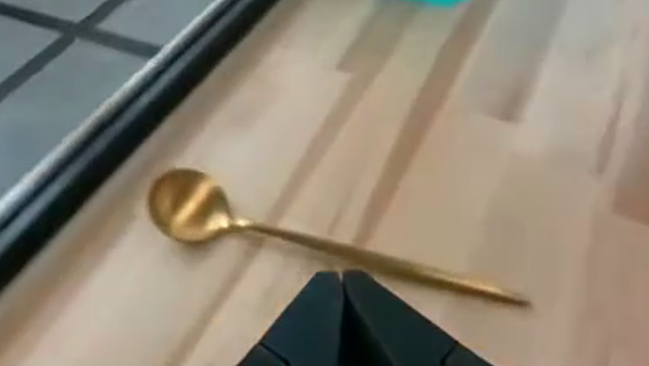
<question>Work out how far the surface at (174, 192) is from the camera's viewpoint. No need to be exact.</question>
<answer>Around 273mm.</answer>
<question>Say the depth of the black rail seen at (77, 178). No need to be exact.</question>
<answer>Around 286mm.</answer>
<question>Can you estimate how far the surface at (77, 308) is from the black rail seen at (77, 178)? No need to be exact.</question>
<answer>Around 70mm.</answer>
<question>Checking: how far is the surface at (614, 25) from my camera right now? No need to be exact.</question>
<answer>Around 382mm.</answer>
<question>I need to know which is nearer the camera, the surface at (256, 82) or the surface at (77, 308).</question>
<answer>The surface at (77, 308).</answer>
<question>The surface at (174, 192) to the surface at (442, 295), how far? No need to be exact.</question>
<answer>Around 133mm.</answer>
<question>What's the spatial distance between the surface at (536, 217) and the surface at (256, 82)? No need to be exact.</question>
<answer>Around 180mm.</answer>
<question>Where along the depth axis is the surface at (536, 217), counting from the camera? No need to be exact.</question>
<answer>Around 279mm.</answer>
